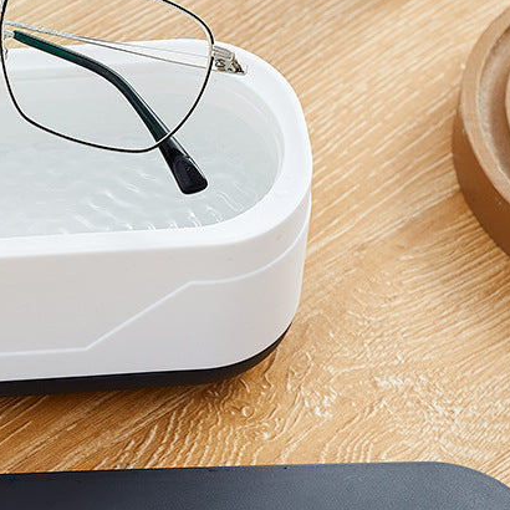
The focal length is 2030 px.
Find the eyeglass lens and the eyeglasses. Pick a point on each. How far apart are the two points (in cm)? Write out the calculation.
Eyeglass lens: at (102, 59), depth ≈ 49.6 cm
Eyeglasses: at (32, 32), depth ≈ 49.3 cm
Offset in the image plane ≈ 1.8 cm
Depth offset = 49.6 - 49.3 = 0.3 cm
Total distance = sqrt(offset in the image plane^2 + depth offset^2) = sqrt(1.8^2 + 0.3^2) = 1.8 cm
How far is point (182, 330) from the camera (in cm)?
48.5
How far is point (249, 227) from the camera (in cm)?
47.1
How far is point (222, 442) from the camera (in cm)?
49.5
